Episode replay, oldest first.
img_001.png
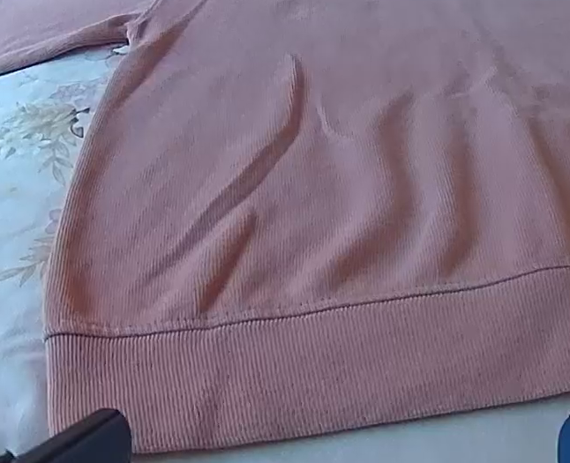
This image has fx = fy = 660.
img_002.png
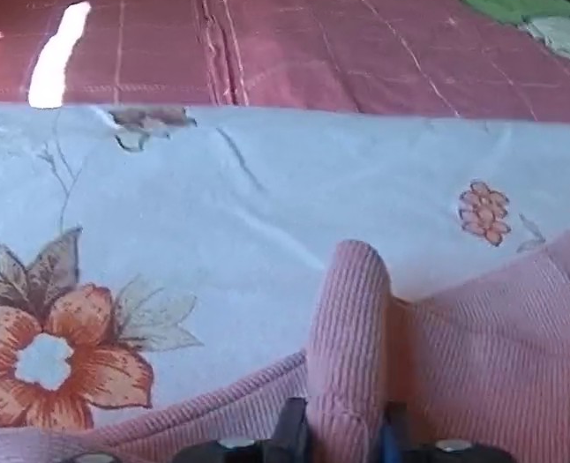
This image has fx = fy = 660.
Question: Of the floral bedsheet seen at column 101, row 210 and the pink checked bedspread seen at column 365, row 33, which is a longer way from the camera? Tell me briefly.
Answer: The pink checked bedspread is more distant.

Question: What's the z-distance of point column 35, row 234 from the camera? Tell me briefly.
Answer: Point column 35, row 234 sits about 0.213 m away.

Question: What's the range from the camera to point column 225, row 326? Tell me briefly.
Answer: It's 0.192 m away.

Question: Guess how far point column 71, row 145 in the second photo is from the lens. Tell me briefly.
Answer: About 0.253 m from the camera.

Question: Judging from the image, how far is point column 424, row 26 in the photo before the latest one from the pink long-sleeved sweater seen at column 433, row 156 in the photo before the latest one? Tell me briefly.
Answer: Approximately 0.160 m.

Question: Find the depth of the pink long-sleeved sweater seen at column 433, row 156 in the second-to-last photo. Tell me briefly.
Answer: Somewhere near 0.333 m.

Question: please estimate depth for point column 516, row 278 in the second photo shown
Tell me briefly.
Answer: That's 0.213 m.

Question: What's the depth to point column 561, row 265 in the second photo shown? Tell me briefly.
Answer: The depth is 0.219 m.

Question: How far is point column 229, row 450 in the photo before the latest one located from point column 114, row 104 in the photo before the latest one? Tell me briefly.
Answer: approx 0.247 m

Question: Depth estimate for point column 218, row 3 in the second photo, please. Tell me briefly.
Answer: Close to 1.246 m.

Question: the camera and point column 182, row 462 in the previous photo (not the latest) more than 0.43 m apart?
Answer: no

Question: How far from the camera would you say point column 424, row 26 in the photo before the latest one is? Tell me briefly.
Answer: I'd say 0.449 m.

